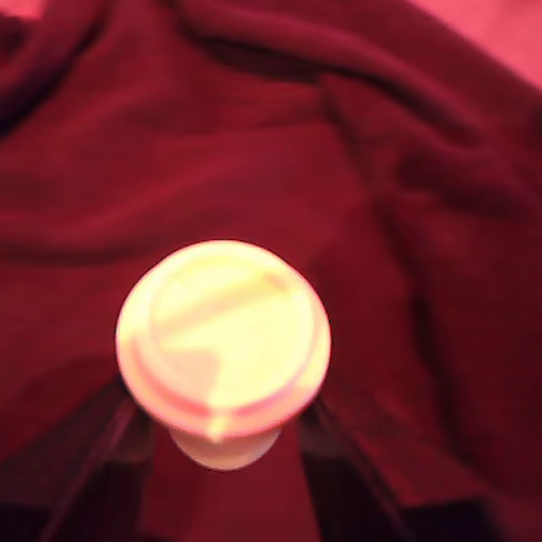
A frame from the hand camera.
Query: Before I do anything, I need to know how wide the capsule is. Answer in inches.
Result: 1.4 inches
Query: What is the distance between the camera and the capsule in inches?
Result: 4.2 inches
